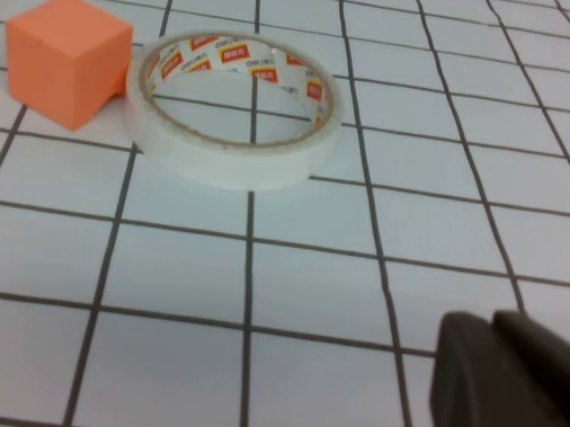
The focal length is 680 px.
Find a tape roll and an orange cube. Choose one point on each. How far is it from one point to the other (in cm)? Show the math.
Tape roll: pixel (213, 161), depth: about 25.5 cm
Orange cube: pixel (68, 46), depth: about 25.6 cm
Gap across the image: about 7.0 cm
Depth gap = 25.6 - 25.5 = 0.1 cm
Distance = sqrt(gap across the image^2 + depth gap^2) = sqrt(7.0^2 + 0.1^2) = 7.0 cm
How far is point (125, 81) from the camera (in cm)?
29.1
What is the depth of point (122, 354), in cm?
20.3
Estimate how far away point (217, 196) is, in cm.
25.9
